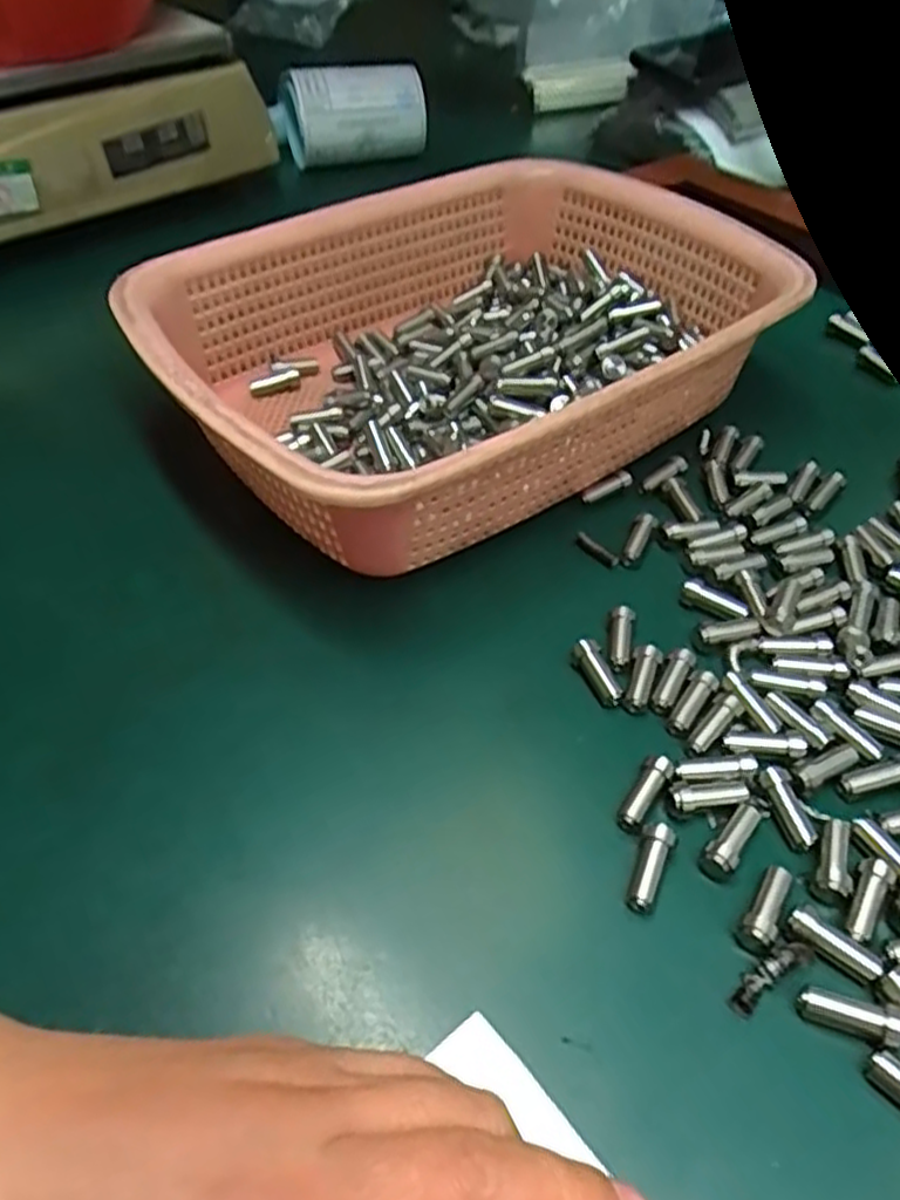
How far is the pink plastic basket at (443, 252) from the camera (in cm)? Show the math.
Edge pixels: (208, 443), (808, 264)
Physical size ≈ 31.3 cm
Size in pixels = √((808 − 208)² + (443 − 264)²) = 626 px
Focal length ≈ 810 px
Depth = focal length × physical size / size in pixels = 810 × 31.3 / 626 = 40.5 cm
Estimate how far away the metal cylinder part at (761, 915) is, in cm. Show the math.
Edge pixels: (784, 868), (750, 951)
Physical size ≈ 2.7 cm
Size in pixels = √((784 − 750)² + (951 − 868)²) = 90 px
Depth = focal length × physical size / size in pixels = 810 × 2.7 / 90 = 24.3 cm
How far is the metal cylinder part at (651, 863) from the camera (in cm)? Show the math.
Edge pixels: (664, 822), (634, 912)
Physical size ≈ 3.0 cm
Size in pixels = √((664 − 634)² + (912 − 822)²) = 95 px
Depth = focal length × physical size / size in pixels = 810 × 3.0 / 95 = 25.6 cm
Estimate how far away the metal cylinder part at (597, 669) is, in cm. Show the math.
Edge pixels: (578, 640), (616, 707)
Physical size ≈ 2.9 cm
Size in pixels = √((616 − 578)² + (707 − 640)²) = 77 px
Depth = focal length × physical size / size in pixels = 810 × 2.9 / 77 = 30.5 cm
